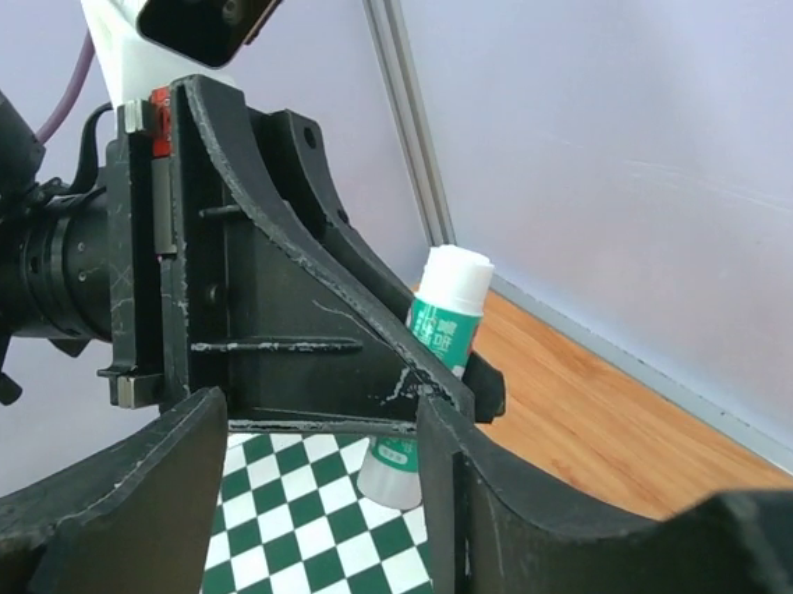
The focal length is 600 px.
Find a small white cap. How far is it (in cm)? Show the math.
Pixel: (459, 271)
Edges: (423, 270), (488, 288)
Span in pixels = √((488 - 423)² + (288 - 270)²) = 67 px
True span ≈ 1.8 cm
Distance from the camera = focal length × true span / span in pixels = 600 × 1.8 / 67 = 16.1 cm
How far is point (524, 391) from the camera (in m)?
0.67
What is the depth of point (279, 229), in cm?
16.0
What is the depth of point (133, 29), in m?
0.18
